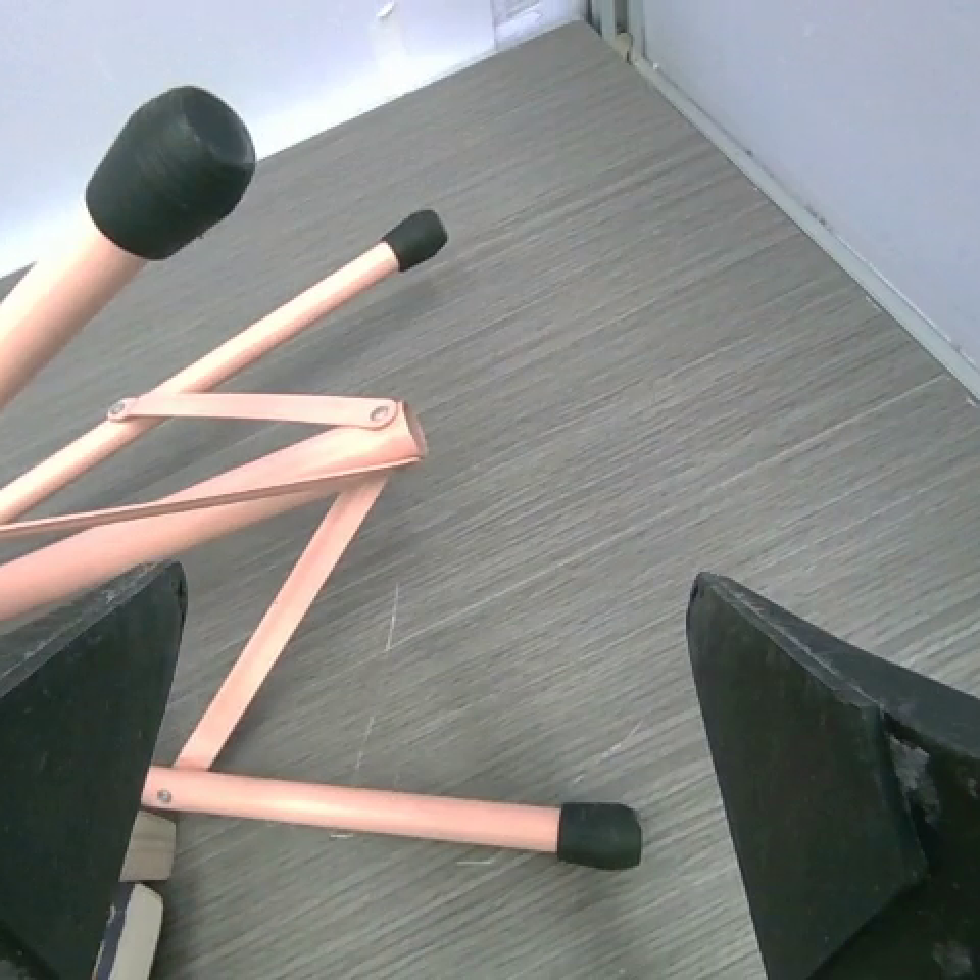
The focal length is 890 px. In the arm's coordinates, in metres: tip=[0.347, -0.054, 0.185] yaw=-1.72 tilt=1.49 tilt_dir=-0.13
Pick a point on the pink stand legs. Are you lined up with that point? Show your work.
Pink stand legs: pixel (252, 493)
Where the gripper would land if lowered straight down: (557, 824)
Gap right in the image: about -0.070 m
Gap up in the image: about 0.072 m
Image right, in the arm's axes = (cos(yaw), sin(yaw)) = (cos(-1.72), sin(-1.72)) = (-0.149, -0.989)
Image up, in the arm's axes = (-sin(yaw), cos(yaw)) = (0.989, -0.149)
Move = gap right * image right + gap up * image up = -0.070 * (-0.149, -0.989) + 0.072 * (0.989, -0.149) = (0.082, 0.059) m
Goal = tip + move = (0.347, -0.054) + (0.082, 0.059) = (0.429, 0.005) m
Length of the move = sqrt(0.082^2 + 0.059^2) = 0.101 m
Lined up (within 0.02 m)? 0.101 >= 0.02, so no
